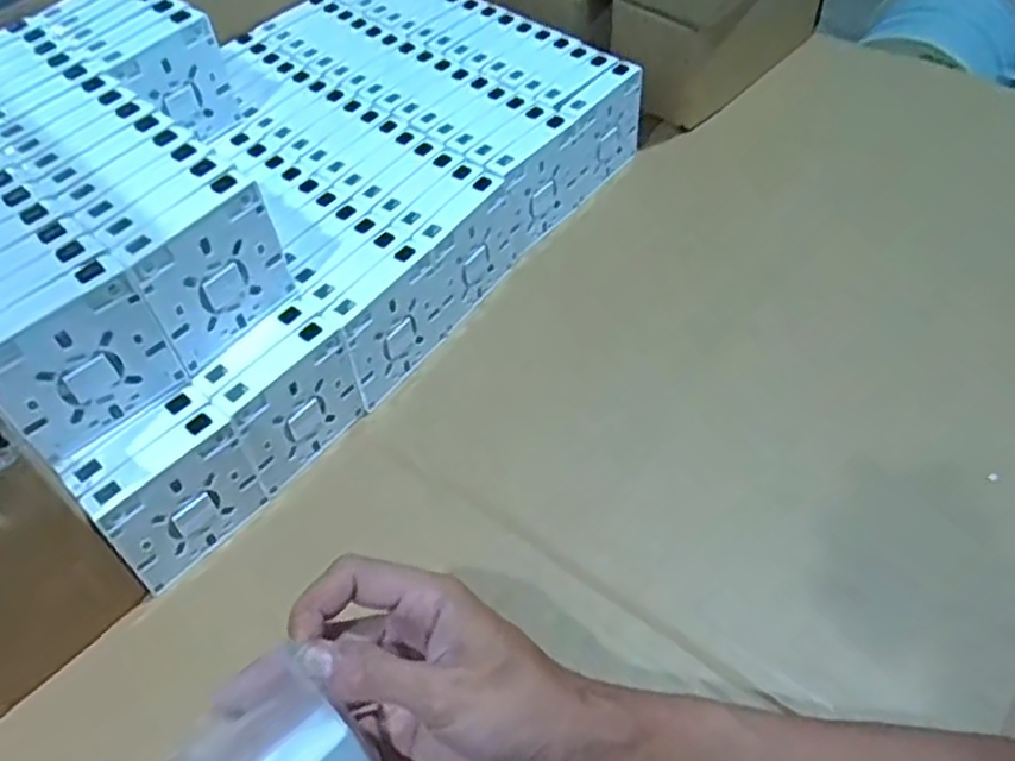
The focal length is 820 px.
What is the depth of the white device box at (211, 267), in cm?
47.4
